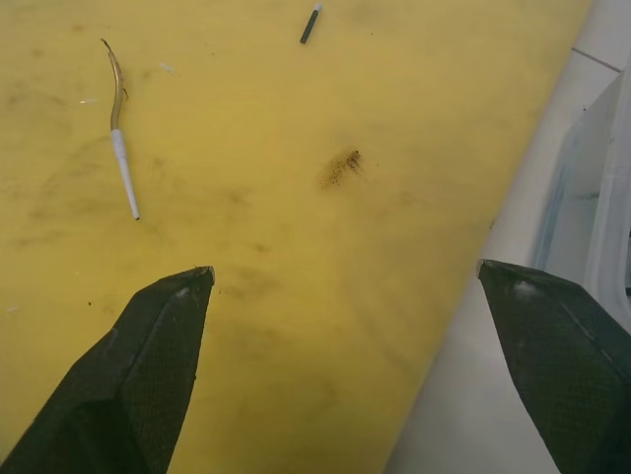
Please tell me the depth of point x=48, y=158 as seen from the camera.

~15.9 cm

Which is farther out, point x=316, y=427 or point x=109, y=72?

point x=109, y=72

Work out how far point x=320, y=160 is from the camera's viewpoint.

~18.0 cm

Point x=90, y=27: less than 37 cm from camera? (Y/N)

Y

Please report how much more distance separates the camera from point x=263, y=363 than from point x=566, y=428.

~6.3 cm

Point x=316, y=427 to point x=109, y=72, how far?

~18.4 cm

